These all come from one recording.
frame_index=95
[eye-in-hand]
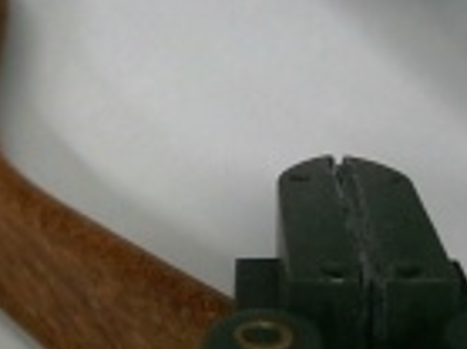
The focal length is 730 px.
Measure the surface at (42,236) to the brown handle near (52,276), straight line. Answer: Roughly 0.006 m in a straight line.
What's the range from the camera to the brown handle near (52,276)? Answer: 0.104 m, roughly.
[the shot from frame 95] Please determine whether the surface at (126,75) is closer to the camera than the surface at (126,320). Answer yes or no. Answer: No
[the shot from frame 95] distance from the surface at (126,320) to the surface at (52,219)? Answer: I'd say 0.017 m.
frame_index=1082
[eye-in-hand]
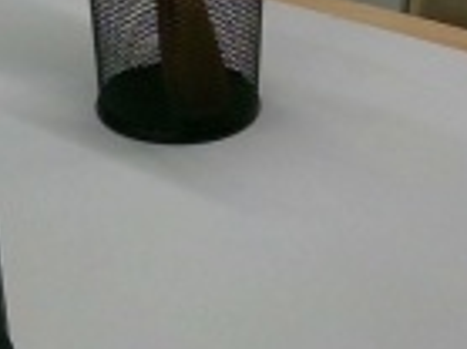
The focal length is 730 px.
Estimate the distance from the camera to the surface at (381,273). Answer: That's 0.264 m.
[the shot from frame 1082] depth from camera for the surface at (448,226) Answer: Somewhere near 0.291 m.
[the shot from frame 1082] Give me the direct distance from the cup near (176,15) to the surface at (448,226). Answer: Roughly 0.144 m in a straight line.
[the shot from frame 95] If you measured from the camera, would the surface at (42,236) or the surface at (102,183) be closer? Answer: The surface at (42,236), by the look of it.
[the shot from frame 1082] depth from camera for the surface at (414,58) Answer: 0.437 m or so.
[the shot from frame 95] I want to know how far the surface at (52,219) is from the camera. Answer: Estimated at 0.098 m.
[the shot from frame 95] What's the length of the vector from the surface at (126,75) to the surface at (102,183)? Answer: It's about 0.020 m.
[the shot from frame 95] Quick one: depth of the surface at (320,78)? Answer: 0.131 m.
